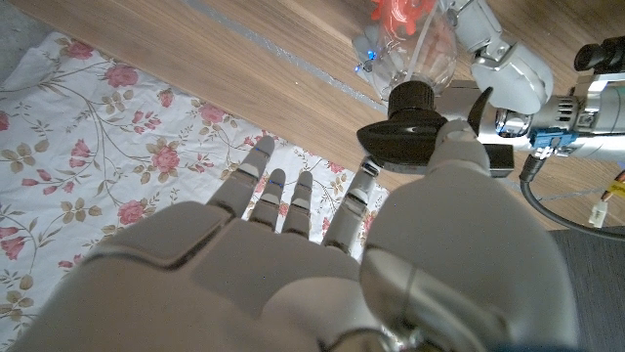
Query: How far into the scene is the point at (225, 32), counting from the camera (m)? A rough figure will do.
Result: about 0.37 m
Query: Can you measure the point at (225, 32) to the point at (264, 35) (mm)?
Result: about 74 mm
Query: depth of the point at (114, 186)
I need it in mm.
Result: about 469 mm
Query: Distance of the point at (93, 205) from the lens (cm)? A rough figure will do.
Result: about 45 cm
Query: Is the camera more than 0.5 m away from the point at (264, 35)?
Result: no
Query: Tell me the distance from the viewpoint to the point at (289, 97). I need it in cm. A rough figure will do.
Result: about 47 cm
